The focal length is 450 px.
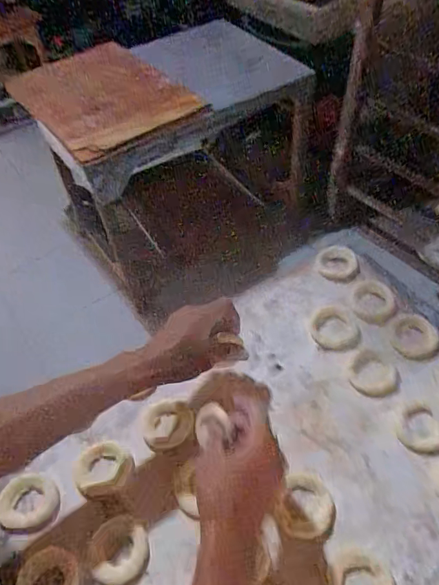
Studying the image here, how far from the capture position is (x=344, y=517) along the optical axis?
466 millimetres

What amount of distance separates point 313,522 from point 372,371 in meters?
0.201

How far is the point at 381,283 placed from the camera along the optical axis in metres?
0.650

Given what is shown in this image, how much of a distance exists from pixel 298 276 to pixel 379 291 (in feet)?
0.381

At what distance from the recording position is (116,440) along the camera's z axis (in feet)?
1.761

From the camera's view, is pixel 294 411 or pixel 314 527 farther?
pixel 294 411

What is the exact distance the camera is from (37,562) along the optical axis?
1.521 feet

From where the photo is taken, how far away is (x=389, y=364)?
1.883ft

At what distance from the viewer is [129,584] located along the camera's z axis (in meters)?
0.448

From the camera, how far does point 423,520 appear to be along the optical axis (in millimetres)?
466

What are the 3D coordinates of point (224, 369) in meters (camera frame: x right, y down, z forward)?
(0.007, 0.100, 0.581)

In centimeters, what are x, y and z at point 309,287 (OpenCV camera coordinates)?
(13.2, -0.7, 65.6)

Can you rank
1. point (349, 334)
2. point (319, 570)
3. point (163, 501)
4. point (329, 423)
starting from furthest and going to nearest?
point (349, 334), point (329, 423), point (163, 501), point (319, 570)

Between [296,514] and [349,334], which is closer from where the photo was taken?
[296,514]

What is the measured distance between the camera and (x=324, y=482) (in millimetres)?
486

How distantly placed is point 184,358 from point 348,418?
0.713 ft

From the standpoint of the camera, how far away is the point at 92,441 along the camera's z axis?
540 mm

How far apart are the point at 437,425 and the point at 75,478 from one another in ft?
1.386

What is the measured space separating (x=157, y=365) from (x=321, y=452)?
0.214 m

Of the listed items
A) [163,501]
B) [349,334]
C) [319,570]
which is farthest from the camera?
[349,334]

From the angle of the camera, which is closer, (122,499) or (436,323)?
(122,499)

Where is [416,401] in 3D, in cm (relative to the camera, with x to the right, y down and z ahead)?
(23.8, 13.1, 54.0)

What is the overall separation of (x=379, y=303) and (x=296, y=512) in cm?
30.7
